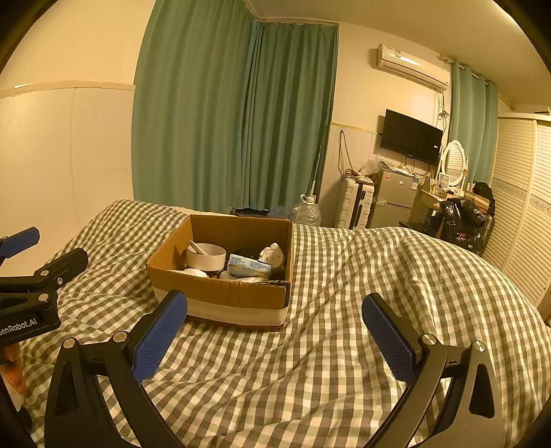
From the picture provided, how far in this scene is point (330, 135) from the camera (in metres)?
2.055

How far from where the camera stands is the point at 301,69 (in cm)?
180.9

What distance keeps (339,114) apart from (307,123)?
0.366 m

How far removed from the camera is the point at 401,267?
34.0 cm

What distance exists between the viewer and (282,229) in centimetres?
43.2

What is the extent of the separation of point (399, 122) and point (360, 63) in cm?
78.7

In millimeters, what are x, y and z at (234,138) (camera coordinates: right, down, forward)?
(-422, -961, 2042)

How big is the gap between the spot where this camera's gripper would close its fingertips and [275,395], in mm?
145

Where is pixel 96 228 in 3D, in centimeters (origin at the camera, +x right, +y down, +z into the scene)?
(-49.0, -0.7, 43.1)

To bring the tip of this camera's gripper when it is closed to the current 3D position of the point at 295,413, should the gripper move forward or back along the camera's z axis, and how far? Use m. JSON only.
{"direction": "forward", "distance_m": 0.020}

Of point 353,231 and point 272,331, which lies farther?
point 353,231

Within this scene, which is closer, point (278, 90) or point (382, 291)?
point (382, 291)

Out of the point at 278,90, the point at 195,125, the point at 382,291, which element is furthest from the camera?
the point at 278,90

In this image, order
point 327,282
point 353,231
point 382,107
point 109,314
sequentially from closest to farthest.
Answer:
point 109,314 < point 327,282 < point 353,231 < point 382,107

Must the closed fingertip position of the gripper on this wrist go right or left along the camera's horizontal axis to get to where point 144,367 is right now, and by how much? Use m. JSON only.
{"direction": "left", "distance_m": 0.046}

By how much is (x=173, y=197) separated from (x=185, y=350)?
119.6cm

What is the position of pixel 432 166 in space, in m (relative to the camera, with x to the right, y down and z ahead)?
(1.773, -0.724, 1.825)

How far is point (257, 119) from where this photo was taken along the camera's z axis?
84.68 inches

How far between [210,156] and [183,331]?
1.588 m

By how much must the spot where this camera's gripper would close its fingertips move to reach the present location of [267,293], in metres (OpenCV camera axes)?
(-0.010, 0.045, 0.141)

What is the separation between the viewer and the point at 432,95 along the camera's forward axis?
154.2 cm

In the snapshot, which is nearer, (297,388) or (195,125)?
(297,388)

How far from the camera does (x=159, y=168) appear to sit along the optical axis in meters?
1.101

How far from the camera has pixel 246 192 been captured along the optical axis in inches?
97.03

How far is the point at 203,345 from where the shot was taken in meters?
0.277

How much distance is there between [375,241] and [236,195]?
2.086m

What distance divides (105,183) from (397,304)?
1.018 m
